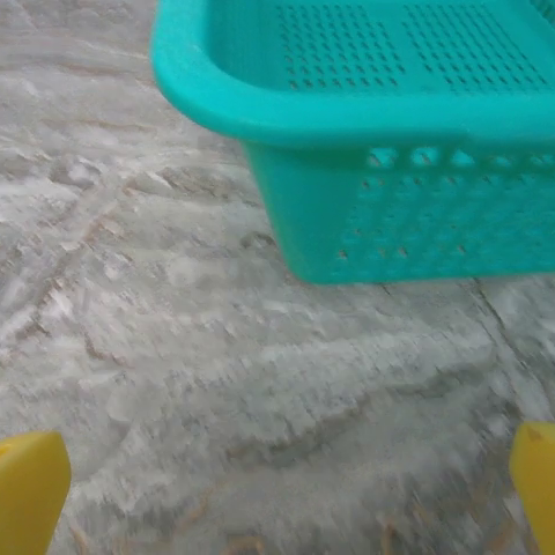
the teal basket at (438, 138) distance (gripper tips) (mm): 69
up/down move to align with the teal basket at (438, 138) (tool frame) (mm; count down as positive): -59
